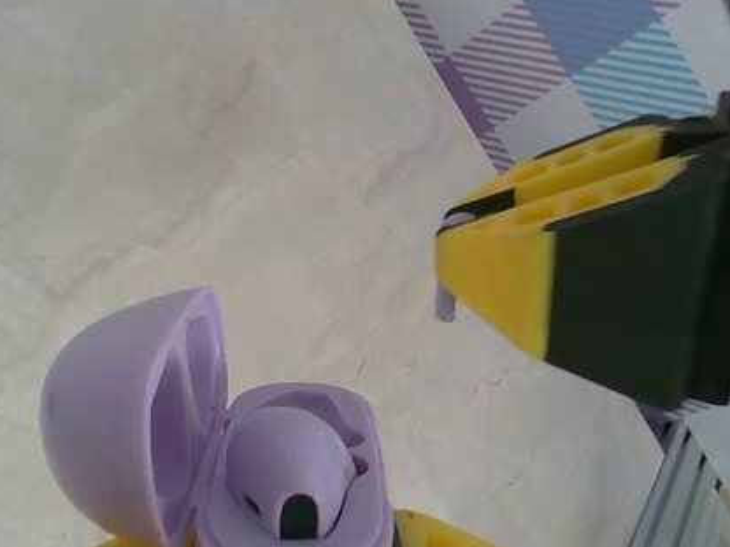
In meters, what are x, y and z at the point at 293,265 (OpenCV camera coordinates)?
(-0.044, -0.005, 0.420)

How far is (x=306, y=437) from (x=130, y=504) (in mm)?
18

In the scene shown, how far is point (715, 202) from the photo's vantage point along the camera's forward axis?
6.07 inches

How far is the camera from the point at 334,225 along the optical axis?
1.523 feet

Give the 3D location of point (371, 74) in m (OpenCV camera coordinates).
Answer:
(0.004, -0.165, 0.580)

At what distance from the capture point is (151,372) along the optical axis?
6.6cm

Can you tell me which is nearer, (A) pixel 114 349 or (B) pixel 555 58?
(A) pixel 114 349

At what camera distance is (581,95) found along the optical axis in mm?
683

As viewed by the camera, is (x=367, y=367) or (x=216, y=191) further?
(x=367, y=367)

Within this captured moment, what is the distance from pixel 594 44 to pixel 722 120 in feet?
1.639

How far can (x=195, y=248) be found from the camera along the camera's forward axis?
0.371 metres

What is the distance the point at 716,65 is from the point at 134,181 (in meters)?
0.511

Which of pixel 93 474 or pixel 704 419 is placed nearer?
pixel 93 474

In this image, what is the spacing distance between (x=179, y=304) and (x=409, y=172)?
0.486 m

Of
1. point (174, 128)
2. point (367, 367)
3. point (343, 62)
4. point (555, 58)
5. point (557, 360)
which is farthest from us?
point (555, 58)

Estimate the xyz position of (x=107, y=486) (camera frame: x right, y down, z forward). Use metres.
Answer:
(-0.025, 0.021, 0.064)

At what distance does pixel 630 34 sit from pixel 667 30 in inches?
1.16

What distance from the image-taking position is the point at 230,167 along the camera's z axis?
16.41 inches

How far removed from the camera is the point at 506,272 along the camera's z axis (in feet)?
0.575

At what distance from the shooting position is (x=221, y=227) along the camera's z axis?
391mm

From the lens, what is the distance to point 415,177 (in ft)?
1.840

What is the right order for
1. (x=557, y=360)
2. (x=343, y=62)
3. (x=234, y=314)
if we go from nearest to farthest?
(x=557, y=360) < (x=234, y=314) < (x=343, y=62)
